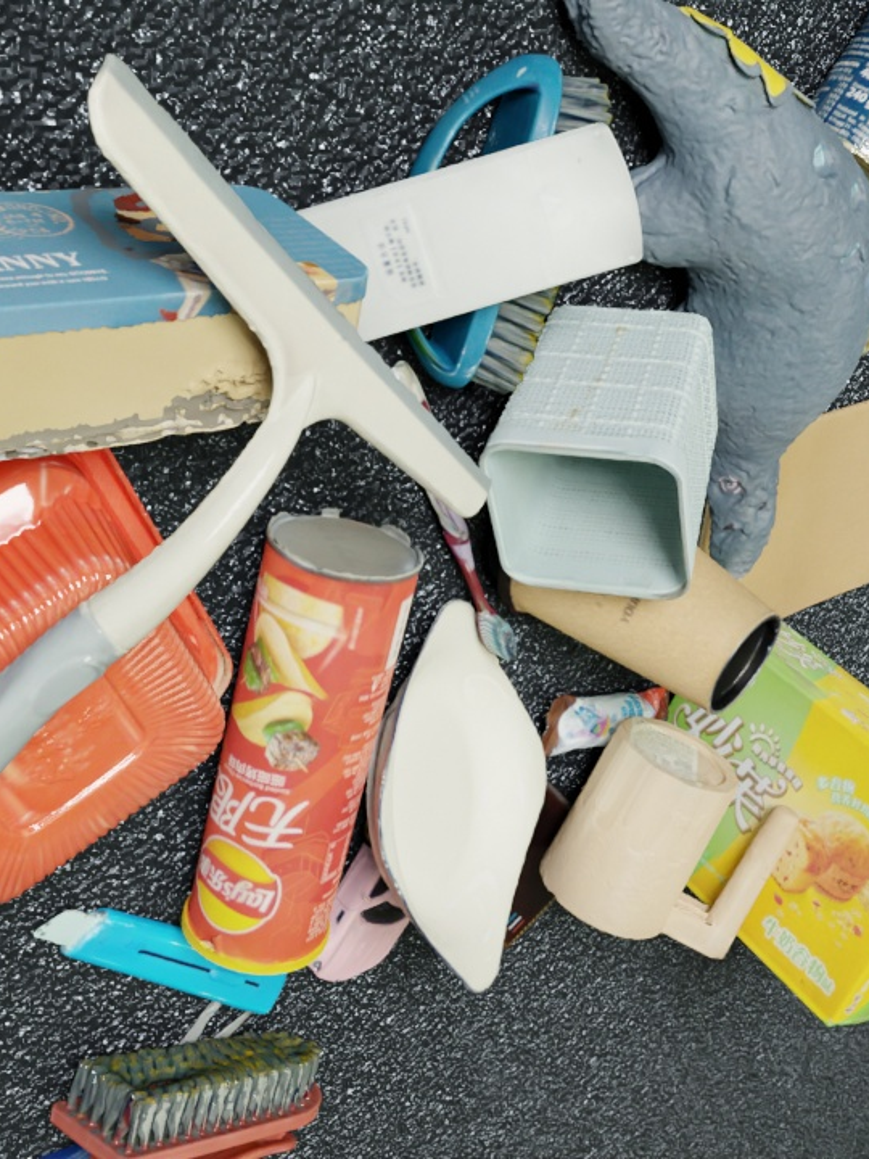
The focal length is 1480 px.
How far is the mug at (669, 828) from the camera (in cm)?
86.9
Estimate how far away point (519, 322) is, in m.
0.59
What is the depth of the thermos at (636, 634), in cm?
75.2
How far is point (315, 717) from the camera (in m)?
0.65
